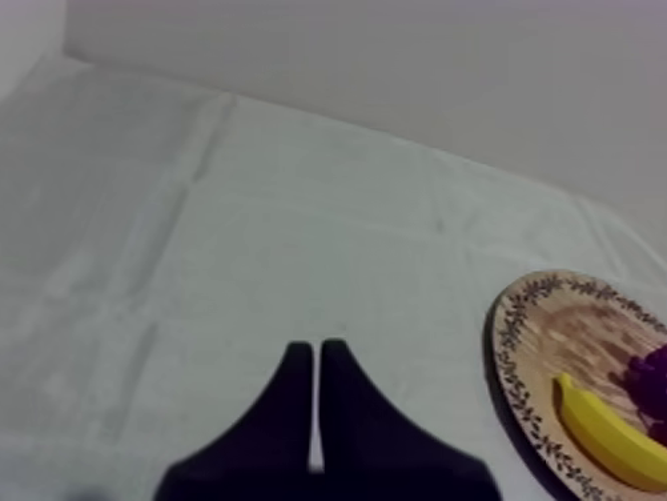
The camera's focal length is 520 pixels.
> Tell me the distance from the viewpoint to the surface at <293, 437>. Report lengths in meters.
0.078
> Can you estimate how far the surface at <298, 56> is from the surface at <623, 168> in meters?
0.525
> Depth estimate for the surface at <654, 255>, please. Report lengths in meters.
0.688
> i need the depth for the surface at <623, 168>
Report lengths in meters.
0.716
> How much more distant from the viewpoint is the surface at <121, 55> than the surface at <7, 335> in meters?
0.326
> Check: the surface at <298, 56> nearer than 0.82 m to camera?
yep
> Depth reading at the surface at <79, 419> in meters?
0.270
> If you stretched a string from the surface at <121, 55> straight to the surface at <79, 419>, how long would it be in meters?
0.523
